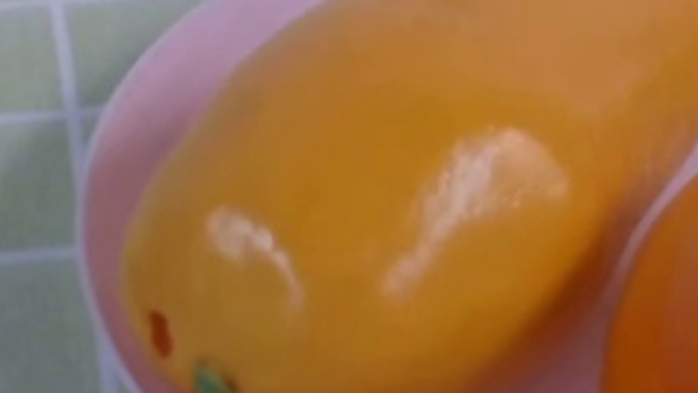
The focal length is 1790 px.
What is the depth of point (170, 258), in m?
0.256
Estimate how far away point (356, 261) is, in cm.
24.4
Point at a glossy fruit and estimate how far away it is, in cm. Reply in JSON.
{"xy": [397, 196], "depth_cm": 24.7}
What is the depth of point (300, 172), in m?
0.250
